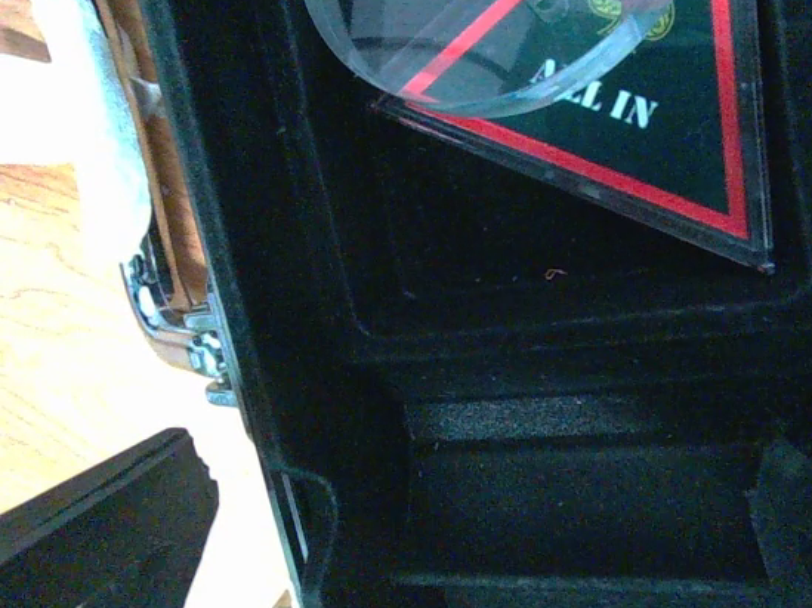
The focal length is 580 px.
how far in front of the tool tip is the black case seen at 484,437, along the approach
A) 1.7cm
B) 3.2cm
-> A
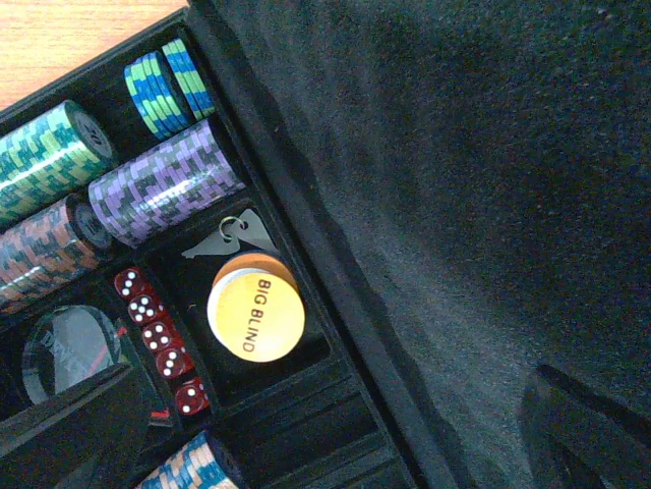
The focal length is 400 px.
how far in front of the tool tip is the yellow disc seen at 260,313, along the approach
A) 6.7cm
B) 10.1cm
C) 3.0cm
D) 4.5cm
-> B
